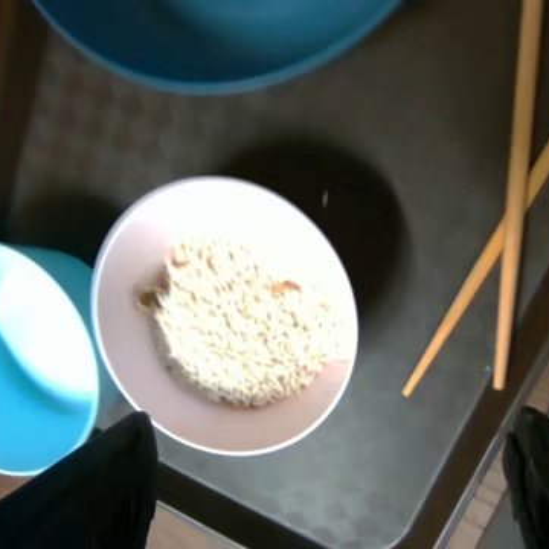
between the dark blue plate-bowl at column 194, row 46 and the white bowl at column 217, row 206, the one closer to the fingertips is the white bowl.
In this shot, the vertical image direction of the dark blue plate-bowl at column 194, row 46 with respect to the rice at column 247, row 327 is up.
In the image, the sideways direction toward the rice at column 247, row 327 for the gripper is left.
